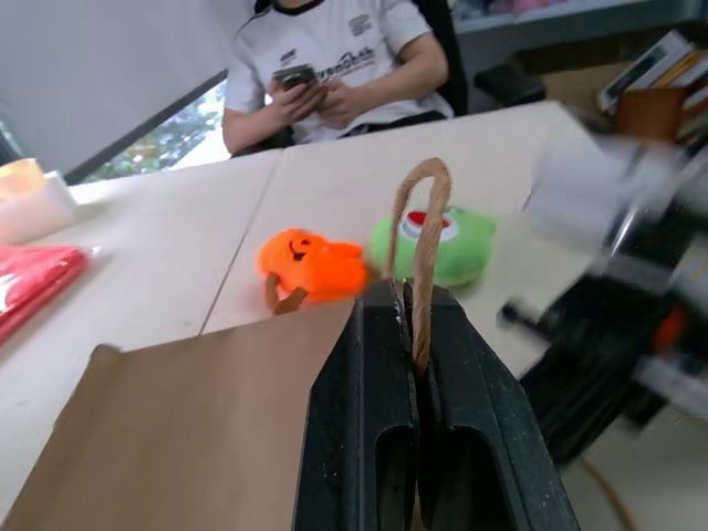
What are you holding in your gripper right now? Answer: I'm holding a loop of tan, twisted-paper cord, like a paper bag handle.
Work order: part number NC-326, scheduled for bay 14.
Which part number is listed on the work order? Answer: The work order lists part number NC-326.
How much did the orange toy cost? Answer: I can't tell its price from the photo.
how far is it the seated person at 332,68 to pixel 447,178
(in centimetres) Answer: Approximately 95.4 cm.
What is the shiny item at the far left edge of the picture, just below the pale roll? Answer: It's a red, glossy package that looks like it's wrapped in plastic.
